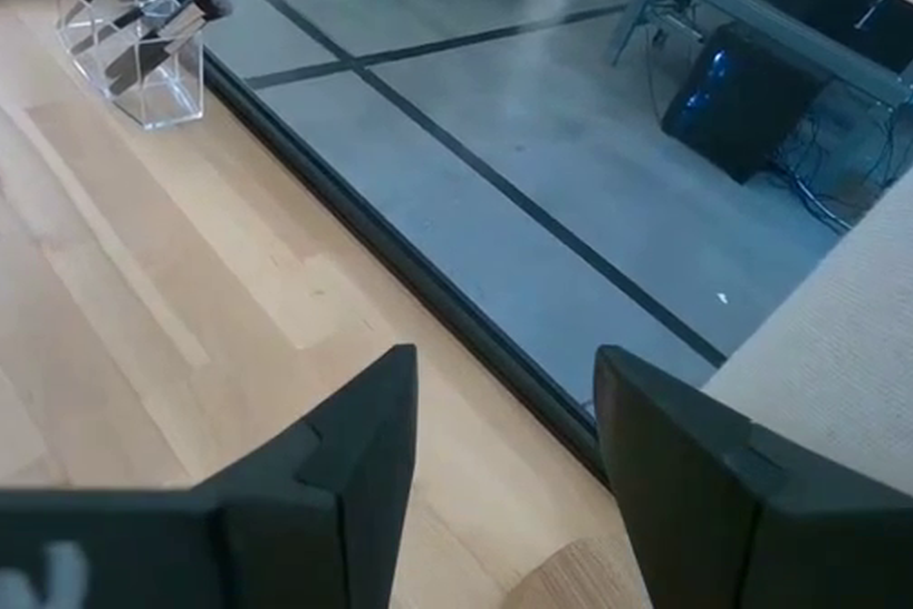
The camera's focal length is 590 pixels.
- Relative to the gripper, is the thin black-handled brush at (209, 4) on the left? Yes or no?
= Yes
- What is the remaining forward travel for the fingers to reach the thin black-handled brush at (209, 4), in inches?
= 15.2
